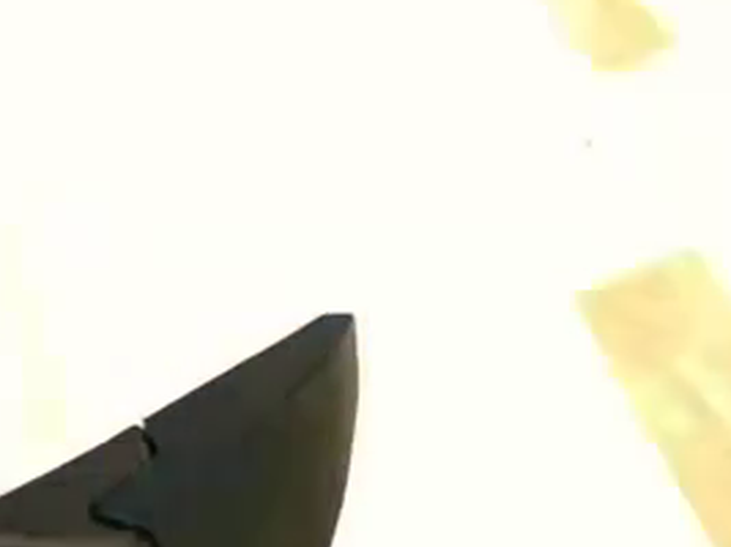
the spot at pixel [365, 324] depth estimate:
27.1 centimetres
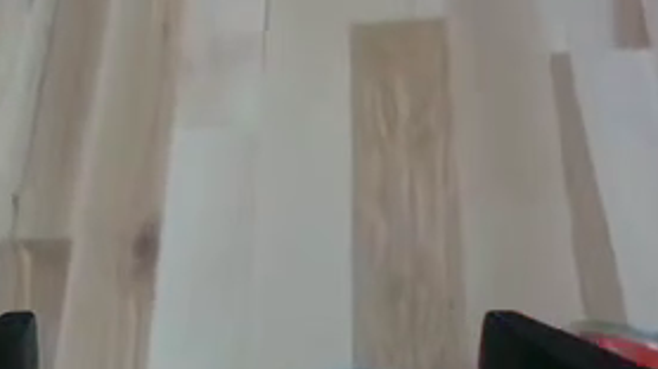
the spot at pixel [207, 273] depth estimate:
33.0 centimetres
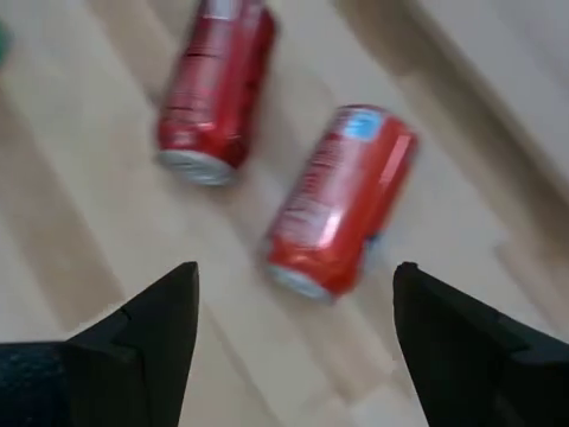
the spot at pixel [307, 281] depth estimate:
21.4 centimetres
